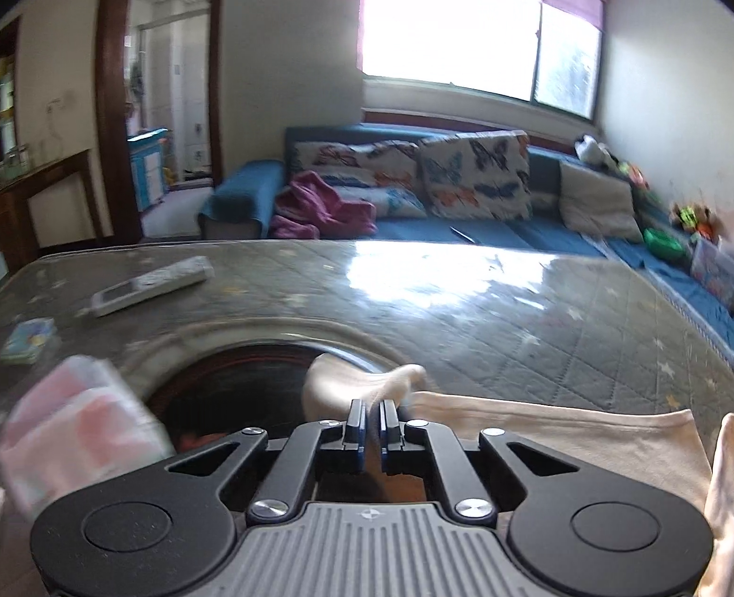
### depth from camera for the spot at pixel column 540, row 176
70.1 in

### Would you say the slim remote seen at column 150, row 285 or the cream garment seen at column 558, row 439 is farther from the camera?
the slim remote

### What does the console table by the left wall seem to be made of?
dark wood

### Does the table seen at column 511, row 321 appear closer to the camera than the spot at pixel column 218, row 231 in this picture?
yes

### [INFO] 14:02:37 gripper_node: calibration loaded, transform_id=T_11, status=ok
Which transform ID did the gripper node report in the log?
T_11

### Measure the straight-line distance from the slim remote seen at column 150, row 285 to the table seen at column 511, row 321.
16.6 in

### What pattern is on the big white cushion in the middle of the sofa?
It is printed with colourful butterflies.

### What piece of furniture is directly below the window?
a blue sofa

